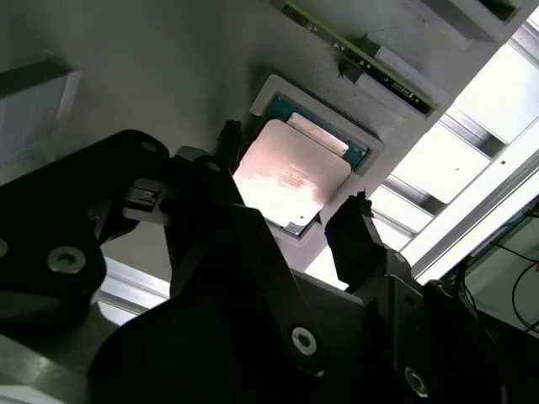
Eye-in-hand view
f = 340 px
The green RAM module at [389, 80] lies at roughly 11.5 cm from the camera.
